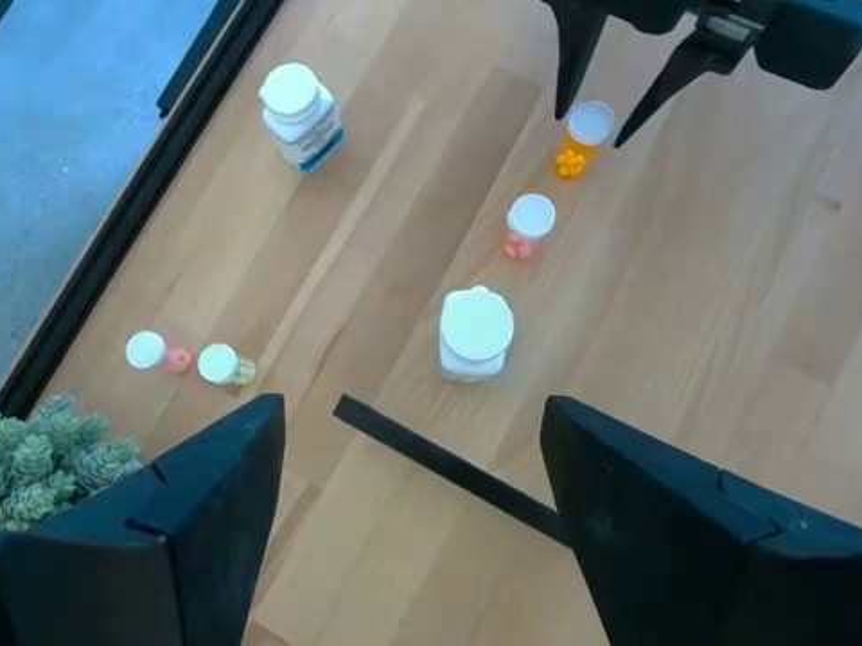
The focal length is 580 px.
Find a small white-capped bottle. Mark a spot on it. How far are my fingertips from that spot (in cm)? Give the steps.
Where the fingertips would meet: at (414, 430), depth: about 11.0 cm
Small white-capped bottle: at (302, 110), depth: about 40.7 cm
Ahead = object depth - fingertip depth = 40.7 - 11.0 = 29.7 cm
Right of the fingertips: about -5.1 cm
Down from the fingertips: about -17.3 cm
Straight-line distance = sqrt(ahead^2 + right^2 + down^2) = sqrt(29.7^2 + (-5.1)^2 + (-17.3)^2) = 34.7 cm
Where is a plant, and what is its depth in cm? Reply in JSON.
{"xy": [22, 467], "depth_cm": 33.4}
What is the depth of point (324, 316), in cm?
46.2
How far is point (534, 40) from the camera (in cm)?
48.2
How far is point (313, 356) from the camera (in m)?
0.457
